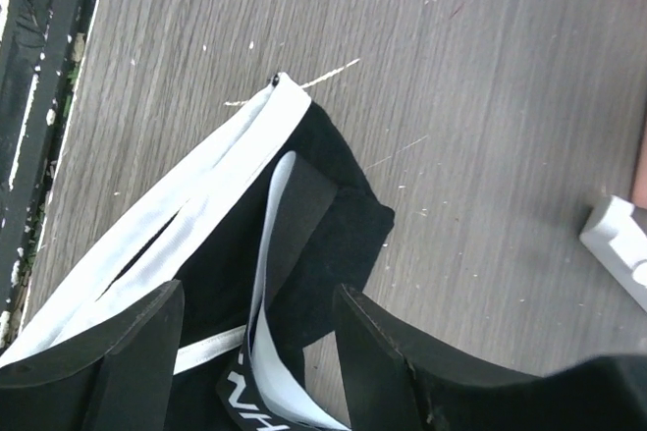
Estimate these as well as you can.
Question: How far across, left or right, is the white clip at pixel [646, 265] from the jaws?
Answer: 29.7 centimetres to the right.

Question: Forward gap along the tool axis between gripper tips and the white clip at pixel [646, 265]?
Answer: 10.9 centimetres.

